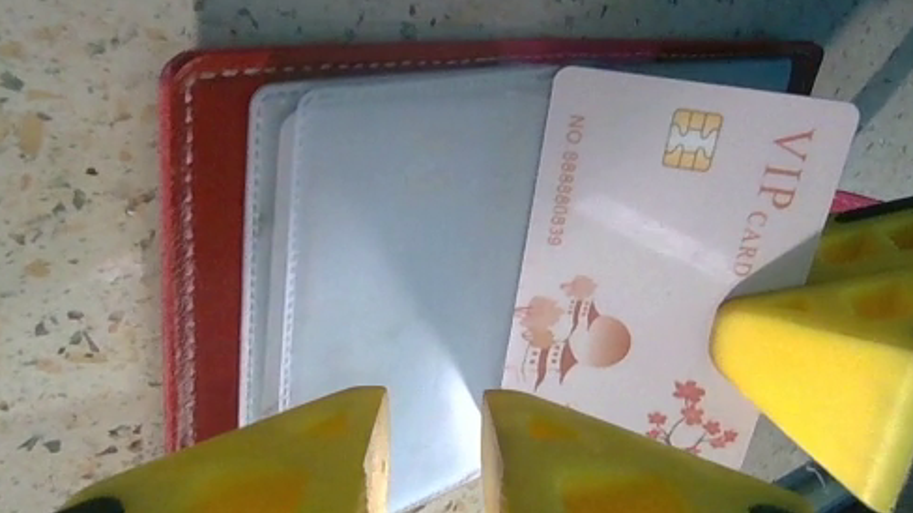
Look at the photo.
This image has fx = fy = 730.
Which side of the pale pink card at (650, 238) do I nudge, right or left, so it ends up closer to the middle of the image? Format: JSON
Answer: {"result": "right"}
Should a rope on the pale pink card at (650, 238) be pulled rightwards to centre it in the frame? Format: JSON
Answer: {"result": "no"}
